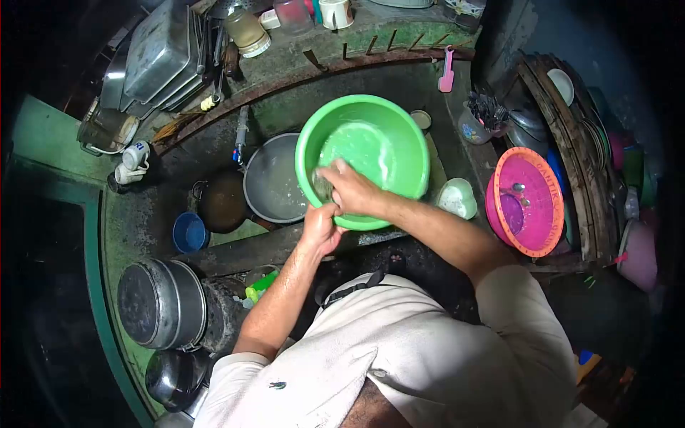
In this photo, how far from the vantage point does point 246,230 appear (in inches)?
41.77

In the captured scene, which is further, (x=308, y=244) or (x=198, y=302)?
(x=198, y=302)

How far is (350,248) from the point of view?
1482mm

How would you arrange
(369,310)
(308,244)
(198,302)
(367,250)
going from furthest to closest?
(367,250)
(198,302)
(308,244)
(369,310)

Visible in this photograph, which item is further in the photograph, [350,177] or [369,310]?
[350,177]

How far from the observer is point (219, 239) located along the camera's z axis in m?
1.060

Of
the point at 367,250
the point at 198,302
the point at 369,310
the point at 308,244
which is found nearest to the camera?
the point at 369,310

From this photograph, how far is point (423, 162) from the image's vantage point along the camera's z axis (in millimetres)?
441

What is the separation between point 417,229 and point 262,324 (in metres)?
0.321

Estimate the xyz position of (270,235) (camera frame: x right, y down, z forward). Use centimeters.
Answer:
(-25.3, 3.7, 81.6)

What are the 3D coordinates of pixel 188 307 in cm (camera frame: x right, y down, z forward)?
(-51.2, 28.2, 59.5)

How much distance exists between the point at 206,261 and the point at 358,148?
779mm

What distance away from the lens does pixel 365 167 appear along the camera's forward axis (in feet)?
1.685

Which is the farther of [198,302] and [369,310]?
[198,302]

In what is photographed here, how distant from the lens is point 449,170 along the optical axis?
86.5 centimetres

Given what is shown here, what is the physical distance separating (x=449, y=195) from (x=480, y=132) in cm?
25.2

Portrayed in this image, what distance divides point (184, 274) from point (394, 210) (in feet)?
2.457

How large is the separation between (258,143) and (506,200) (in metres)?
1.018

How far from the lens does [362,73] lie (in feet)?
2.013

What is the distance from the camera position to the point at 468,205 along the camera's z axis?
0.652 m

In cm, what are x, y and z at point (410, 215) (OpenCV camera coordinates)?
(12.7, -1.7, 36.4)

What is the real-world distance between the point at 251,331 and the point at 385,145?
1.657ft

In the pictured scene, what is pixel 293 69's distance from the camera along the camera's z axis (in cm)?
52.6
